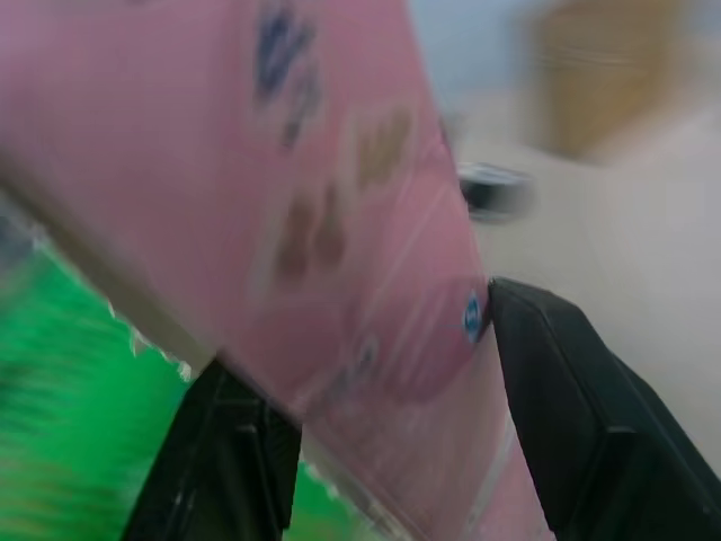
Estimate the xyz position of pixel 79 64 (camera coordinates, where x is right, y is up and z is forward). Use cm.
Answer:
(-4.7, 3.4, 7.3)

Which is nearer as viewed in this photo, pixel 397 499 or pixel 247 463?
pixel 247 463

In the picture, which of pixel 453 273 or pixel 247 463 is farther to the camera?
pixel 453 273

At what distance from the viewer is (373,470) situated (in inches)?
3.16

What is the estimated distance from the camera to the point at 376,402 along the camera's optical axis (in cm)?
7.9

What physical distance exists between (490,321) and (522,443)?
0.025 meters

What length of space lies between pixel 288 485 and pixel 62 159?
0.211ft

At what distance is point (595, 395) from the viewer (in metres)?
0.061

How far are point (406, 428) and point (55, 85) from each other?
85 millimetres

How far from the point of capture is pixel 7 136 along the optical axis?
0.067 metres

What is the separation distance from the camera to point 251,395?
0.066 m

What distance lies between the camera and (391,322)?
78mm

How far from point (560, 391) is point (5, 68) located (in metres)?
0.098

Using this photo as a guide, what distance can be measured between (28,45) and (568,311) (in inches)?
3.80

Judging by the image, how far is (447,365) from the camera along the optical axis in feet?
0.295

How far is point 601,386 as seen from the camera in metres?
0.062

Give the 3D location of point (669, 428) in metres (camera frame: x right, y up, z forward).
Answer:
(0.042, -0.021, 0.059)

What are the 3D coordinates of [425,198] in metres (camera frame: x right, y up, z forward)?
(0.012, 0.014, 0.084)

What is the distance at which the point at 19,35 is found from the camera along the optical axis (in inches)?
2.68

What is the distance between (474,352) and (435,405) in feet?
0.046

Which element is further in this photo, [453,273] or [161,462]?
[453,273]
